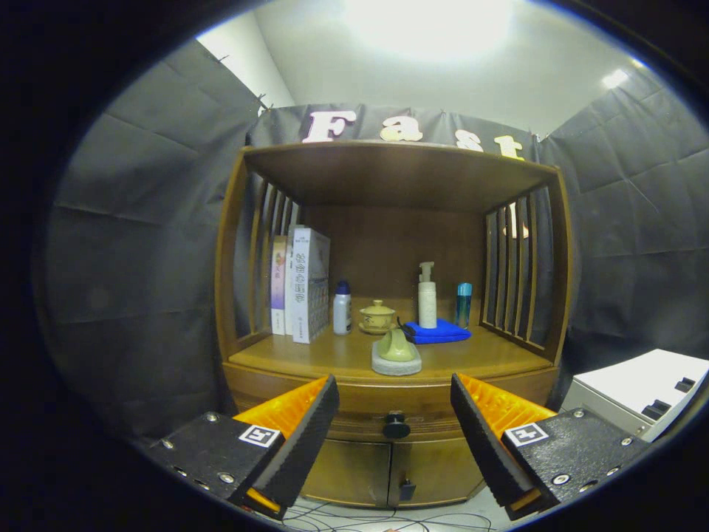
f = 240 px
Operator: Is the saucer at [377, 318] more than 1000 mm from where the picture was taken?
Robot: Nope.
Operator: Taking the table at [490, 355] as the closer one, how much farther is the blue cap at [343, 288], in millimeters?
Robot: 170
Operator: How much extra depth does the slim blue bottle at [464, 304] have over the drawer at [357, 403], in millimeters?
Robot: 245
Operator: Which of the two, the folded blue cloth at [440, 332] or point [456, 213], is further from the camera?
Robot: point [456, 213]
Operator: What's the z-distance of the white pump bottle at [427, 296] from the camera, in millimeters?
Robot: 556
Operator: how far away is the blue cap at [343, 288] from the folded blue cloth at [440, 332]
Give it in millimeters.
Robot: 240
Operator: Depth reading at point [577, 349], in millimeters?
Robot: 680
